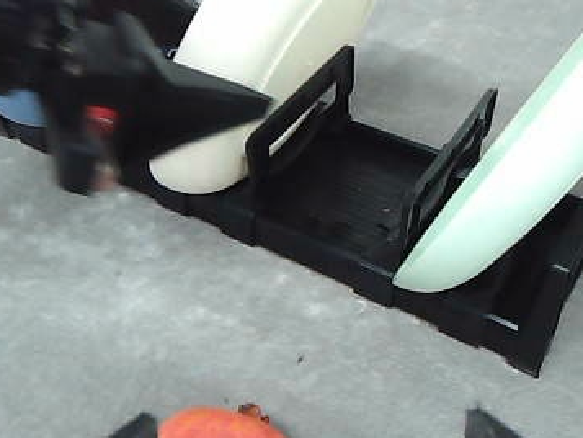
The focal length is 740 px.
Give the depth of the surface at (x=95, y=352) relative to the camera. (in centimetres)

Looks like 38.8 cm.

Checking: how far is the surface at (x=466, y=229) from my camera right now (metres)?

Around 0.277 m.

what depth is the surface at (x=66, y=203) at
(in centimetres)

Estimated at 47.1 cm.

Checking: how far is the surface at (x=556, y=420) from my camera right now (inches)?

It's about 13.5 in away.

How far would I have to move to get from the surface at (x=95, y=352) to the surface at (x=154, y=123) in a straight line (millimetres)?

approx 138 mm

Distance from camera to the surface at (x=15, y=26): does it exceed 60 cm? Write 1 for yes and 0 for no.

0

